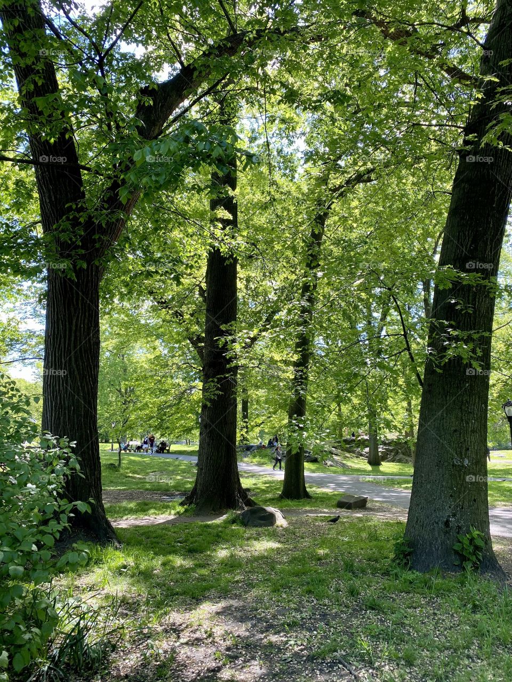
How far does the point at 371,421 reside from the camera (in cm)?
726

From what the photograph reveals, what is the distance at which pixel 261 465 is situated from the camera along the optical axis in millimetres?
28625

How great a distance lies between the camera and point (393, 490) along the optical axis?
1591cm

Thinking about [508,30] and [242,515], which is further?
[242,515]

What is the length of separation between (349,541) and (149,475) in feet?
47.6

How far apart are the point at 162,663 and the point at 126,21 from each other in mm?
7198

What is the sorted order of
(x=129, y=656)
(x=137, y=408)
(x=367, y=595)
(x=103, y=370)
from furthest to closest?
(x=103, y=370) → (x=137, y=408) → (x=367, y=595) → (x=129, y=656)

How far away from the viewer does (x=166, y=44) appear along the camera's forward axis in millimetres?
7090

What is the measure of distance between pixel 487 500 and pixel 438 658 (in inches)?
102

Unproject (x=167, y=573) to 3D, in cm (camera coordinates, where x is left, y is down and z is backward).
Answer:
(110, 288, -545)

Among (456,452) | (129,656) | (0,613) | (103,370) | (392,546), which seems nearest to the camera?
(0,613)

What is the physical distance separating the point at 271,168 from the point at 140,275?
3743mm

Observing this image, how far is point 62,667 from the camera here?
3.13 meters

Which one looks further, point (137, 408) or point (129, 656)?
point (137, 408)

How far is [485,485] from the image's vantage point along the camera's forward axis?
5699 mm

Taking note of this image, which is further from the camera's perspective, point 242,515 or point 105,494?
point 105,494

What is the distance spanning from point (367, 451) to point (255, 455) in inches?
331

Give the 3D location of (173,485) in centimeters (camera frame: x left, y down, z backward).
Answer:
(309, 538, -1642)

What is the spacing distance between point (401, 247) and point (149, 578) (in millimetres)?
6090

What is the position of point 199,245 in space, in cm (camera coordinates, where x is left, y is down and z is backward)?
(106, -177, -819)

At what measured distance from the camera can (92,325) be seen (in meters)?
6.38

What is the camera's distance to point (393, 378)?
7.11 m

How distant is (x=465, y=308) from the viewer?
5.82 meters
